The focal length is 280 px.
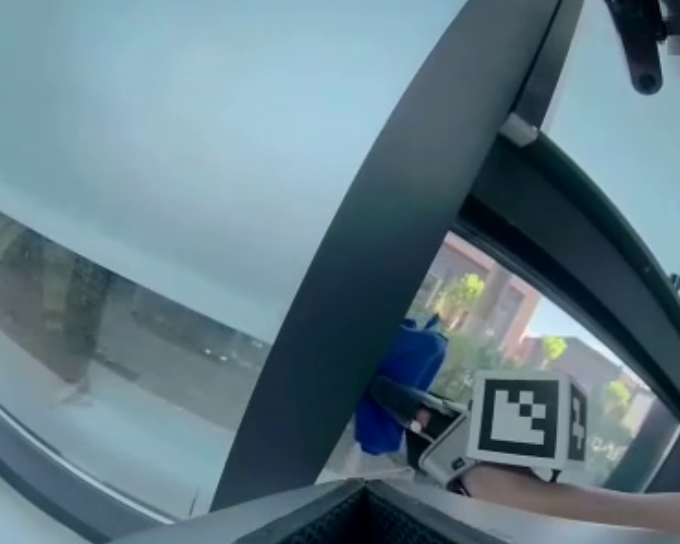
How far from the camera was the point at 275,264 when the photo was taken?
0.301 metres

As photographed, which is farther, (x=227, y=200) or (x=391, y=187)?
(x=227, y=200)

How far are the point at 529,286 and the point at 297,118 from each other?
0.374 m

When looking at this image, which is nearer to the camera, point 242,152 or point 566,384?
point 566,384

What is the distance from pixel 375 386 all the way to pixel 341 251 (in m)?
0.147

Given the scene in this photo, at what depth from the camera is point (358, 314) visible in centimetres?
19.4

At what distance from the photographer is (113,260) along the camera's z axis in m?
0.300

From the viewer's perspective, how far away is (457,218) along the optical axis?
31.3cm

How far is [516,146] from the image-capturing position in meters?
0.251

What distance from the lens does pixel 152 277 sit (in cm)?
30.3

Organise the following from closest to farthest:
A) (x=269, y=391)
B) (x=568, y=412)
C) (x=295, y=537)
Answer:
(x=295, y=537), (x=568, y=412), (x=269, y=391)

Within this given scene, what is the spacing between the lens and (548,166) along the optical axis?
24.7 cm

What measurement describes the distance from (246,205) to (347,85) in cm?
16.6

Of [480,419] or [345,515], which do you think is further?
[480,419]

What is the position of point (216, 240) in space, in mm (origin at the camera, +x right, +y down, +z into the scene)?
(-134, -38, 301)

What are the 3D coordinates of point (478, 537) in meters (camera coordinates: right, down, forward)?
(0.036, 0.067, 0.046)

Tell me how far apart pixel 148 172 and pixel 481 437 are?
0.417 meters

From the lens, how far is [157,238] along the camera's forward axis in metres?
0.300

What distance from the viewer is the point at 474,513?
0.199ft

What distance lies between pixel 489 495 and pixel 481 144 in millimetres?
263

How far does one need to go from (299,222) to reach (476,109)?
0.628 feet

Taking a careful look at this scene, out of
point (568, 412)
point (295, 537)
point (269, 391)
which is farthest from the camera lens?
point (269, 391)

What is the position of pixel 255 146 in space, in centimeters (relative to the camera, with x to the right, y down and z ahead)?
(-8.9, -13.5, 29.4)
